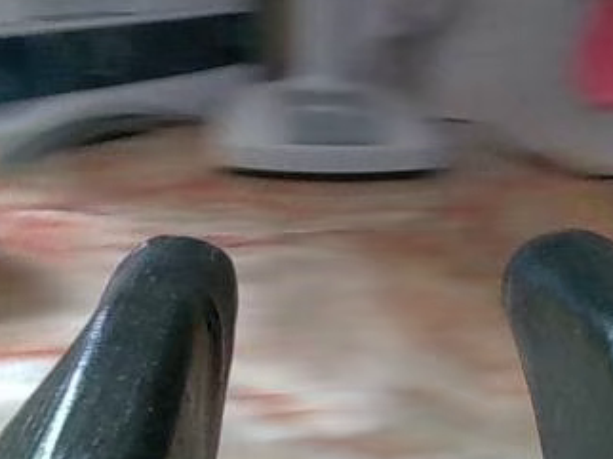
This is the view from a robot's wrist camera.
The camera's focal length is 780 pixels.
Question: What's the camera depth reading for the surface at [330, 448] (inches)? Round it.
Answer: 15 inches

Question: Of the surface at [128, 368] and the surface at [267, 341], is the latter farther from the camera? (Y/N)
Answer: Y

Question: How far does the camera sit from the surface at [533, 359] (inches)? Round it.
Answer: 4 inches

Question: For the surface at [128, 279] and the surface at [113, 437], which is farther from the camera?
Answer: the surface at [128, 279]

